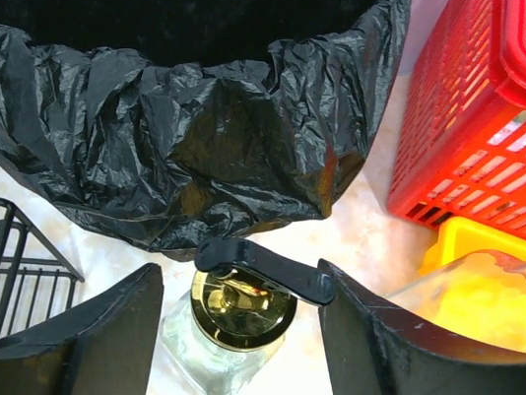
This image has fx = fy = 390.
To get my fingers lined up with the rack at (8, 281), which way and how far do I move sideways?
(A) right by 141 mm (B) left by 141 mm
B
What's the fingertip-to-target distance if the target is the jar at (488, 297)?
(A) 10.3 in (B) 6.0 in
B
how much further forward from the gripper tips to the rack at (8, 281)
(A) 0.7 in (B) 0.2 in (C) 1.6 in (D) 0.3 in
C
